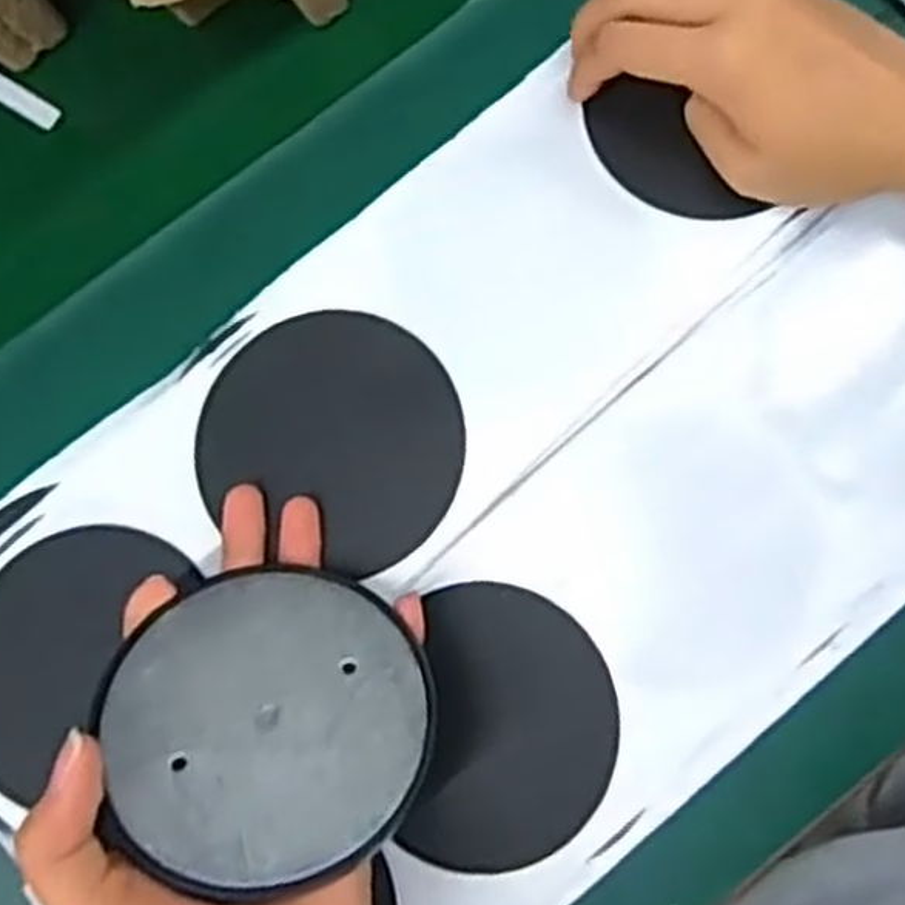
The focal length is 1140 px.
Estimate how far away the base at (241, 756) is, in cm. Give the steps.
Endpoints: (90, 733), (434, 733)
Actual size ≈ 10.5 cm
Apparent size = 434 - 90 = 344 px
Distance from the camera = focal length × actual size / apparent size = 1140 × 10.5 / 344 = 34.8 cm
